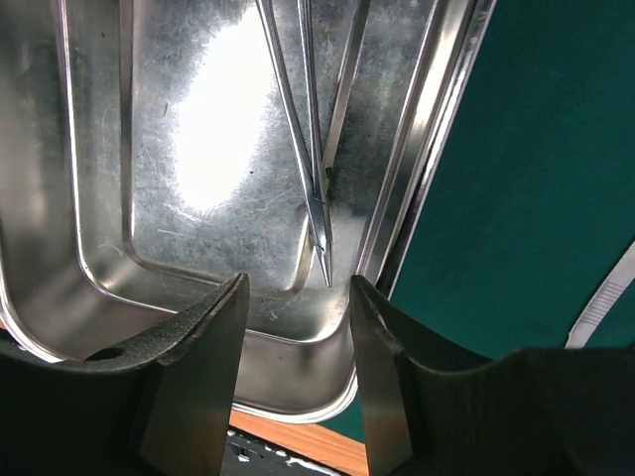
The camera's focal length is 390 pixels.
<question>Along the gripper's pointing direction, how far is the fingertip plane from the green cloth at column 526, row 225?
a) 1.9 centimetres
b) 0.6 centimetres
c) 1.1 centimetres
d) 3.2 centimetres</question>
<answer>d</answer>
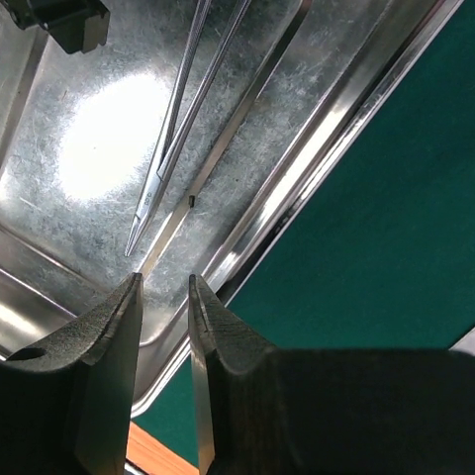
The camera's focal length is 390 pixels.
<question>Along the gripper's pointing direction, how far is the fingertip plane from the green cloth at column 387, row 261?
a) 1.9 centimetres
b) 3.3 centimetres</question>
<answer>a</answer>
